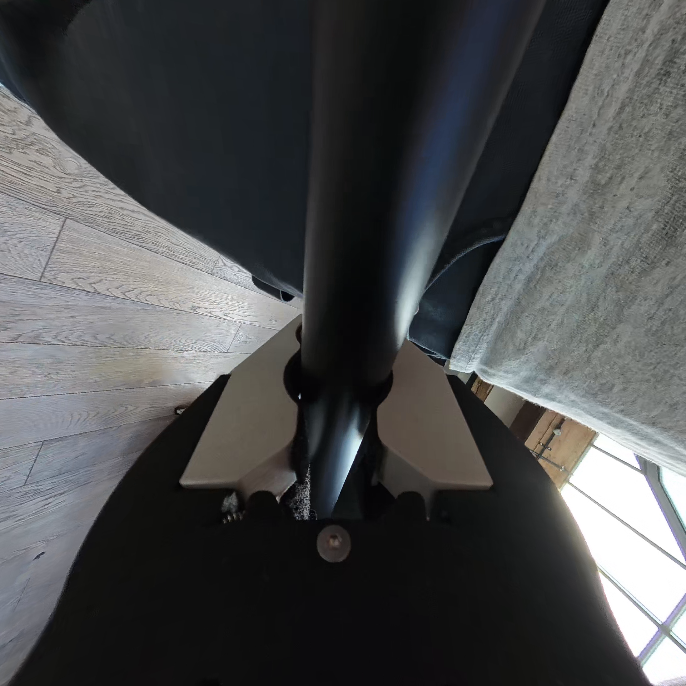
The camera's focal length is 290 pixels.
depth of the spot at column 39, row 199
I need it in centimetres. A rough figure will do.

61 centimeters

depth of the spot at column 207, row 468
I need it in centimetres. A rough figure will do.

7 centimeters

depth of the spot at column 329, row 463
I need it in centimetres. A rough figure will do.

11 centimeters

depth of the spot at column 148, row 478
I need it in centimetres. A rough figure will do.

6 centimeters

